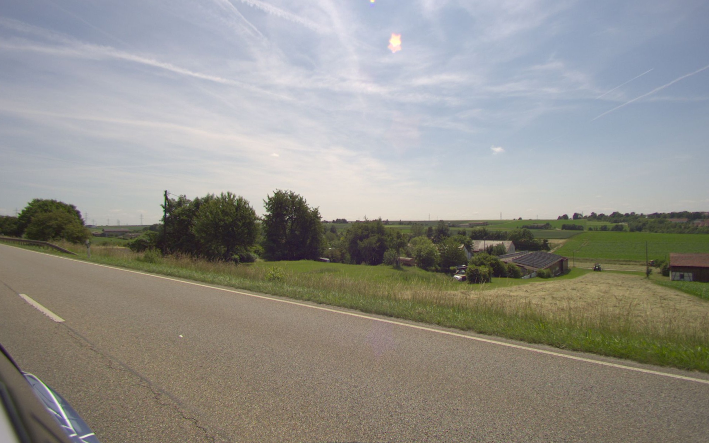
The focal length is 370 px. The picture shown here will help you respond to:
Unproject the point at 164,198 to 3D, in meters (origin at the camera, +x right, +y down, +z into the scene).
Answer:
(-25.94, -3.03, 51.94)

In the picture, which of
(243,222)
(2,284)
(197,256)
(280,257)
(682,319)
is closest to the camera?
(2,284)

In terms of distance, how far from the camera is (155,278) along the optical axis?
13262mm

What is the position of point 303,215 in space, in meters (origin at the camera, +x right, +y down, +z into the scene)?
(-8.90, -0.92, 72.61)

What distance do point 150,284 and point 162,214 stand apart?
4694 centimetres

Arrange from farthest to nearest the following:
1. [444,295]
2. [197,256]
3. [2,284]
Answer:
[197,256]
[444,295]
[2,284]

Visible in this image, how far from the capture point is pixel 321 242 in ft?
230

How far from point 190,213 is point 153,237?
6.36 metres

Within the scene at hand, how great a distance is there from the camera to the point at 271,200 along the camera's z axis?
73.1m

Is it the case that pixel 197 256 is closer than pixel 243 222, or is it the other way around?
pixel 243 222

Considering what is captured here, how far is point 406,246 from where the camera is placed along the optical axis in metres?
38.8

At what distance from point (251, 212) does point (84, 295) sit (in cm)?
3588

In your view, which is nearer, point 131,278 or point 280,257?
point 131,278

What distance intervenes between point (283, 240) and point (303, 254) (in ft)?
33.9

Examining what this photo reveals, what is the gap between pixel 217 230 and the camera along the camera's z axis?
141 feet

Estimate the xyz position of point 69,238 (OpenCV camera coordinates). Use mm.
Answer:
(-31930, 2014, 42181)

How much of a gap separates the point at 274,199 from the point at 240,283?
6062 centimetres

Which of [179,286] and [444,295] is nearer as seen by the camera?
[179,286]

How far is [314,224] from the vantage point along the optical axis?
68.6m

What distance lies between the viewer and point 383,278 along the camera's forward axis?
107ft

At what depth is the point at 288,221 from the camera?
74.4m

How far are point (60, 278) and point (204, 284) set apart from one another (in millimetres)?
5601

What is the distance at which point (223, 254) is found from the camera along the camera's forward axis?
46.4 m
